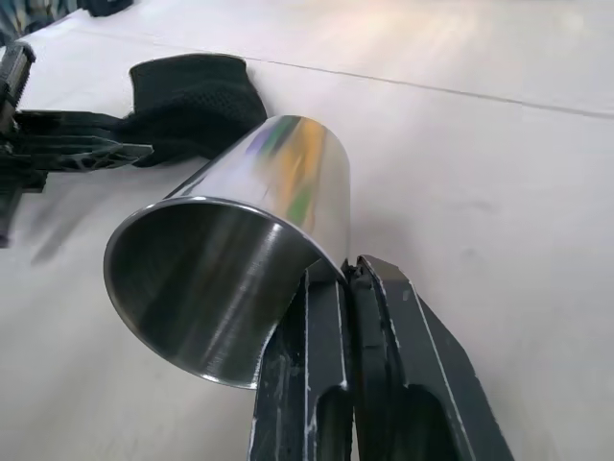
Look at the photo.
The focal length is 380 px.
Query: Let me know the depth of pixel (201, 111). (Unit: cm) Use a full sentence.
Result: The distance from the camera to pixel (201, 111) comes out to 23.3 cm.
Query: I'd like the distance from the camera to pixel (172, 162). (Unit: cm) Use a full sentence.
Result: The depth of pixel (172, 162) is 25.2 cm.
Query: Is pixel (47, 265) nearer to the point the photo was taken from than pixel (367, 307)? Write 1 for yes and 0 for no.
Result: 0
